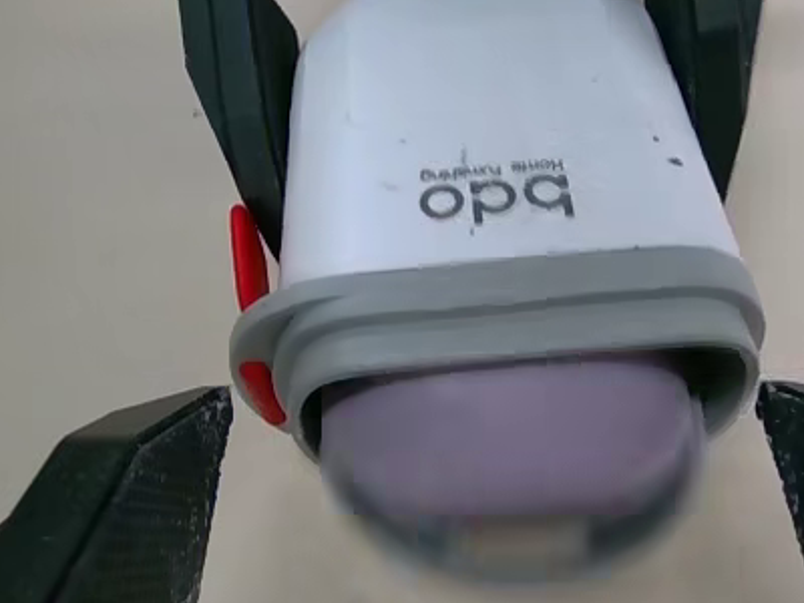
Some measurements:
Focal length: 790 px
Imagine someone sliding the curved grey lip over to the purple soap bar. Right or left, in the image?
right
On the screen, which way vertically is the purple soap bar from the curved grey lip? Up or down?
down
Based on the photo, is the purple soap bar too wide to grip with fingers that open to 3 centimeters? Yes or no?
no
